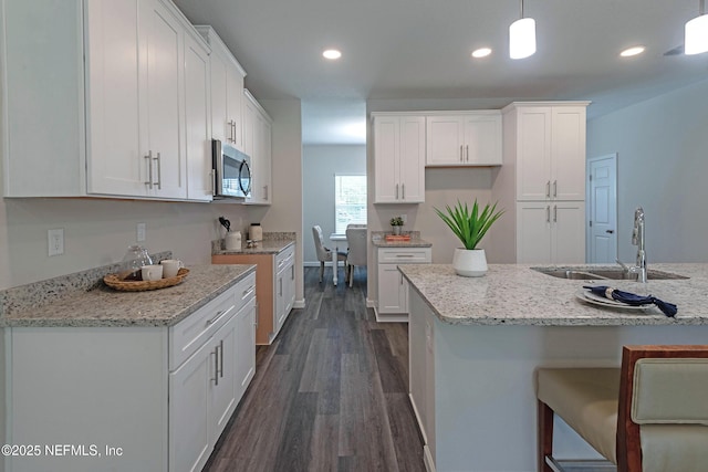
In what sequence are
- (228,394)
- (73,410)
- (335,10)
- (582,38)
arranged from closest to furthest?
(73,410), (228,394), (335,10), (582,38)

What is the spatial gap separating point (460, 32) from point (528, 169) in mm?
1748

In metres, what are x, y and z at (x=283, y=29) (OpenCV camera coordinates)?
(-0.54, -1.60, 2.81)

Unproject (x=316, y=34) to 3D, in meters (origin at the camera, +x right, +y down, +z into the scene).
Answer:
(-0.29, -1.60, 2.89)

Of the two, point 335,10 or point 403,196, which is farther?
point 403,196

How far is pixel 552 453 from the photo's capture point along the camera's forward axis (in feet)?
5.04

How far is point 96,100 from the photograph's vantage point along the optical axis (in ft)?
4.51

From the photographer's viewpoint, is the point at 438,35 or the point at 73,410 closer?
the point at 73,410

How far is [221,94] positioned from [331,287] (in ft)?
12.5

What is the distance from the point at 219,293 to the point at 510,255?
130 inches

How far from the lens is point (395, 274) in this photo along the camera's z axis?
4090 mm

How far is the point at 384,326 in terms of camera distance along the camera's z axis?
158 inches

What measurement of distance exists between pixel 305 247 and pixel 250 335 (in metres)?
5.64

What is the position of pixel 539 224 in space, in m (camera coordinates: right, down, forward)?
(2.02, -0.12, 3.97)

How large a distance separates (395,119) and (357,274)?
379 cm

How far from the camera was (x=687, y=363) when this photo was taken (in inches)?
37.8

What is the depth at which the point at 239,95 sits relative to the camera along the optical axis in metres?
3.18

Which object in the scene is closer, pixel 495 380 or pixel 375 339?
pixel 495 380

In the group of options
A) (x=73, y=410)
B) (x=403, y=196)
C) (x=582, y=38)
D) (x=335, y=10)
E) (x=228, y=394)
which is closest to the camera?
(x=73, y=410)

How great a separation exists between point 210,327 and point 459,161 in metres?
3.38

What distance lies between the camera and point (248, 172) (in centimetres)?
328

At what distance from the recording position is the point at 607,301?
140 cm

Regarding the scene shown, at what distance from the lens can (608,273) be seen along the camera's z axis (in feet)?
7.56
